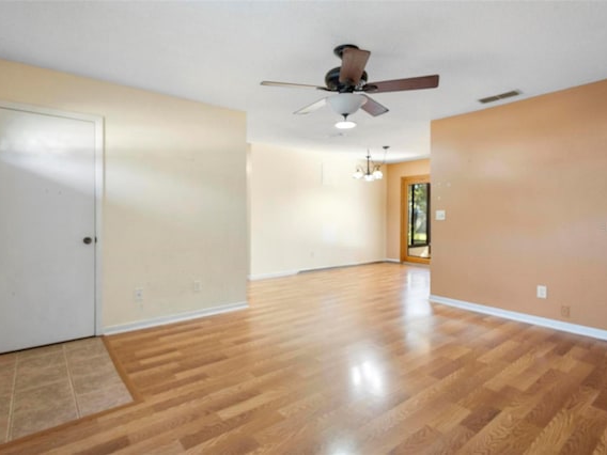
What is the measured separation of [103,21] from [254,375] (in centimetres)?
275

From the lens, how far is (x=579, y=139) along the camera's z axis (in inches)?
140

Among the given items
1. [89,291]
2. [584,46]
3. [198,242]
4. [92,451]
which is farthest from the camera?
[198,242]

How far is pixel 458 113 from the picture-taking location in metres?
4.46

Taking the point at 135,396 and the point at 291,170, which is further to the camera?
the point at 291,170

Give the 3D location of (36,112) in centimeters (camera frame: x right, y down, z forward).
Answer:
(-241, -104, 304)

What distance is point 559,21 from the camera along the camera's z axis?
2382mm

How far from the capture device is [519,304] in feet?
13.2

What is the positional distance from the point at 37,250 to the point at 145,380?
1.66 meters

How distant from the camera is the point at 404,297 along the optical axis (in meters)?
5.05

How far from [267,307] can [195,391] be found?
7.17 ft

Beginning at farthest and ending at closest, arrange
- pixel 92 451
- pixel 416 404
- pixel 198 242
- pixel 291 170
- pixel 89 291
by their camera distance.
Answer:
pixel 291 170
pixel 198 242
pixel 89 291
pixel 416 404
pixel 92 451

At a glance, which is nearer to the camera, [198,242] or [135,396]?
[135,396]

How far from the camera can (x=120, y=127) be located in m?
3.47

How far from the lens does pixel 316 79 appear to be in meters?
3.31

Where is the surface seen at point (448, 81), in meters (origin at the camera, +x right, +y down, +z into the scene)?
(1.43, -1.45, 3.42)

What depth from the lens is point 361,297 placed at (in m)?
5.04

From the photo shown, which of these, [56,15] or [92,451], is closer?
[92,451]

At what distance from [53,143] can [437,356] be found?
155 inches

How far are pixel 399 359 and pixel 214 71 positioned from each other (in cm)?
303

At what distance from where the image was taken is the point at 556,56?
2.90 meters

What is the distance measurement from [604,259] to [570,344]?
93 cm

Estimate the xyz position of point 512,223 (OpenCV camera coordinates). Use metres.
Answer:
(2.46, -0.05, 4.08)
